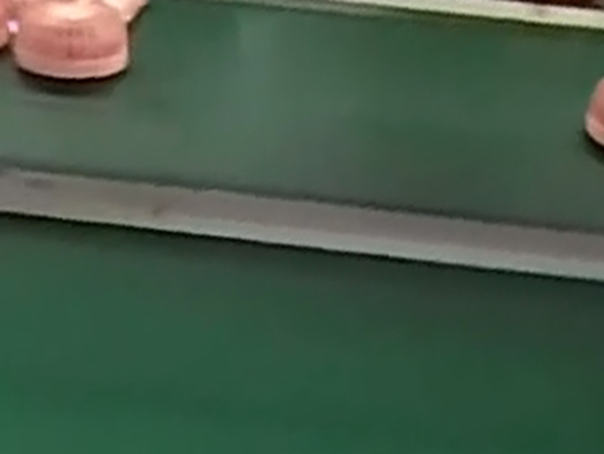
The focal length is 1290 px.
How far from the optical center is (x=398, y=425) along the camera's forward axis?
0.911 meters

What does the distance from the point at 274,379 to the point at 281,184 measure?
0.227 m

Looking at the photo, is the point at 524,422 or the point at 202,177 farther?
the point at 202,177

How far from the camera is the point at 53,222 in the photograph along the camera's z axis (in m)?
0.861

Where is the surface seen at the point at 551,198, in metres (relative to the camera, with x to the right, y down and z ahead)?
(0.196, -0.022, 1.010)

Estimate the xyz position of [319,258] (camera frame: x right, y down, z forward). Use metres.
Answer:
(0.012, 0.022, 0.884)

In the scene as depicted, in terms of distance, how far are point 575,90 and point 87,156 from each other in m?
0.398

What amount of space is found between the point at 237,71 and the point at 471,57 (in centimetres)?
19.2

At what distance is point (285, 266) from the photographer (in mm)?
883

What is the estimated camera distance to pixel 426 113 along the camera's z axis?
1.058 metres

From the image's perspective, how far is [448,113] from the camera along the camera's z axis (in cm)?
105.2

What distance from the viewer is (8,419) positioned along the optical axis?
0.858m

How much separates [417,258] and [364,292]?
47 millimetres

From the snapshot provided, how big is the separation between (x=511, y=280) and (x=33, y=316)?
1.078ft

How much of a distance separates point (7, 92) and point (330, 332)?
35.2cm

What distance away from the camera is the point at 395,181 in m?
1.063

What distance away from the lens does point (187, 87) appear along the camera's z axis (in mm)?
1065

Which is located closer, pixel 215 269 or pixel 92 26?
pixel 215 269

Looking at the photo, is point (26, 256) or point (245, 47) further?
point (245, 47)

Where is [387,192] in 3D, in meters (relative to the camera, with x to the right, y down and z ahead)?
(0.070, -0.028, 1.065)

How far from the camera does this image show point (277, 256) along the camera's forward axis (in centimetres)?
88.3
